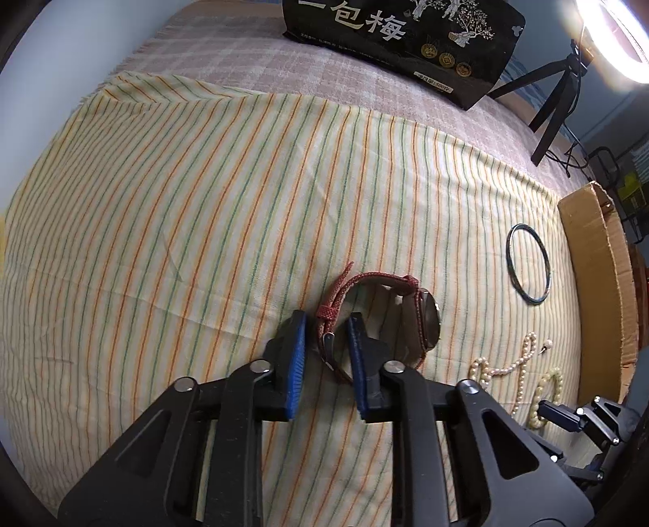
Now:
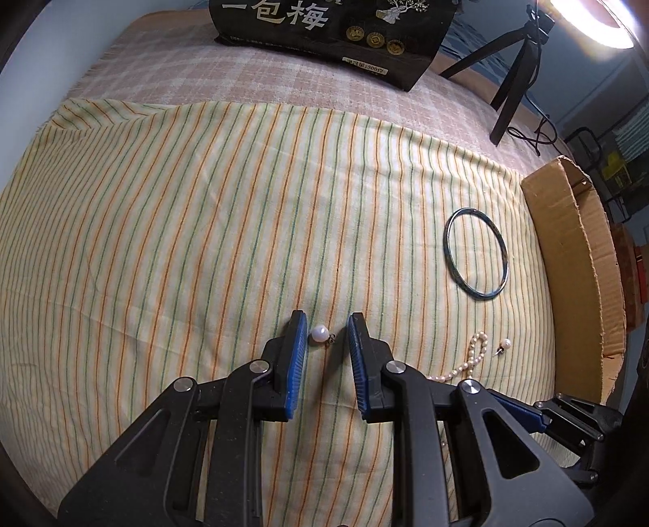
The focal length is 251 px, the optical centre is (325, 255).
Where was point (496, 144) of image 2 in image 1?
[536, 165]
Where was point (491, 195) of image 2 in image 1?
[537, 213]
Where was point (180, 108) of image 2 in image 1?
[274, 96]
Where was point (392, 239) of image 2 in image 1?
[472, 247]
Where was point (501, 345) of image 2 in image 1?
[545, 345]
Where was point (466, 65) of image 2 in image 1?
[511, 89]
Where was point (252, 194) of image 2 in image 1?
[360, 194]
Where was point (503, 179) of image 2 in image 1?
[545, 199]
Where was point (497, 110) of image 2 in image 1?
[535, 133]
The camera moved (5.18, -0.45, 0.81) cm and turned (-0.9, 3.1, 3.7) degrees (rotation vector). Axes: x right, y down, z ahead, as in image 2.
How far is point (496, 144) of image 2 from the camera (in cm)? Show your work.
Same point in image 1: (536, 165)
Lens distortion: too large to triangulate
Depth by eye ≈ 22.8 cm
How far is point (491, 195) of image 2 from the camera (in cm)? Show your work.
Same point in image 1: (537, 213)
Lens distortion: too large to triangulate
Depth by eye ≈ 18.4 cm
